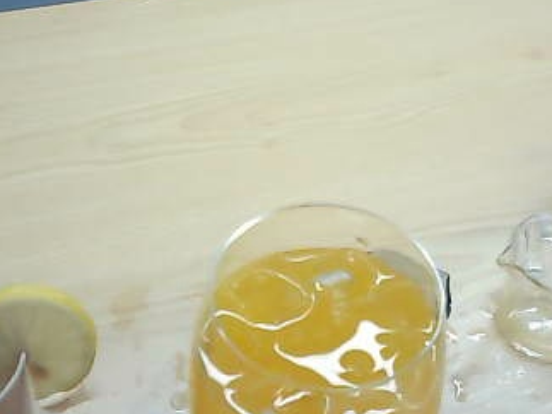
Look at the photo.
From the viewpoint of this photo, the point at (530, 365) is 43.1 centimetres away.
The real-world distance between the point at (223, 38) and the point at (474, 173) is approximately 24.5 centimetres.
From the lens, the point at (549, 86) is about 61.7 centimetres away.
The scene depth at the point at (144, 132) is 56.0 centimetres.
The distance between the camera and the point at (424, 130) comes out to 57.3 centimetres.
